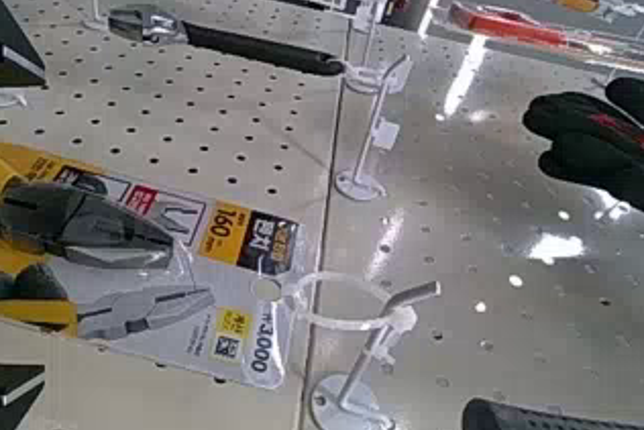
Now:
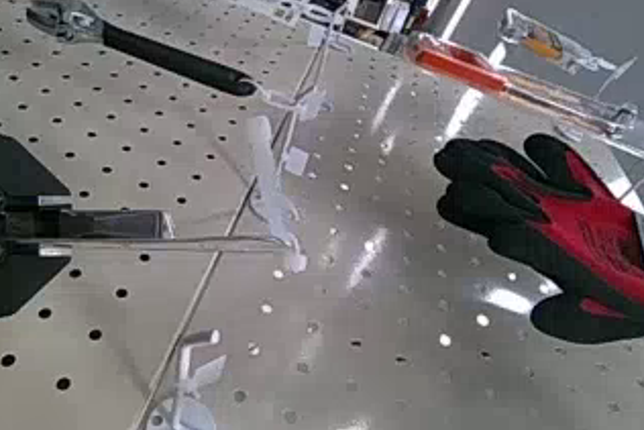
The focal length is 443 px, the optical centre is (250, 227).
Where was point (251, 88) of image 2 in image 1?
[341, 67]
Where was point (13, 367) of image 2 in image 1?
[167, 369]
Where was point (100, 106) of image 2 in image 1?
[167, 112]
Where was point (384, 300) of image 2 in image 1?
[490, 262]
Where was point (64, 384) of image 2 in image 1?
[221, 380]
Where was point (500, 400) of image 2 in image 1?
[633, 344]
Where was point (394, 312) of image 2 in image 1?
[503, 272]
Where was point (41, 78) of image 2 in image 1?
[103, 93]
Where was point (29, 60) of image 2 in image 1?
[86, 77]
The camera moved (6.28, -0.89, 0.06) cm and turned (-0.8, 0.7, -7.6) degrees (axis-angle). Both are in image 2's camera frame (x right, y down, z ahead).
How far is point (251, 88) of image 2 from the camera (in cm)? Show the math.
Same point in image 1: (341, 67)
Lens distortion: small
Corrected for the turn = (341, 67) rotated by (0.8, -0.7, 7.6) degrees = (357, 74)
Parallax in x = 357 - 251 = 106 px
Pixels from centre = 357 - 250 = 107 px
Depth = (focal length · move right - pixels from centre · move ahead) / parallax = (443 · 6.28 - 107 · 0.06) / 106 = (2782.04 - 6.42) / 106 = 2775.62 / 106 = 26.2 cm
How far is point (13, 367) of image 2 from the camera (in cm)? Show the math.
Same point in image 1: (167, 369)
Lens distortion: small
Corrected for the turn = (167, 369) rotated by (0.8, -0.7, 7.6) degrees = (144, 350)
Parallax in x = 144 - 13 = 131 px
Pixels from centre = 144 - 250 = -106 px
Depth = (focal length · move right - pixels from centre · move ahead) / parallax = (443 · 6.28 - (-106) · 0.06) / 131 = (2782.04 - (-6.36)) / 131 = 2788.4 / 131 = 21.3 cm
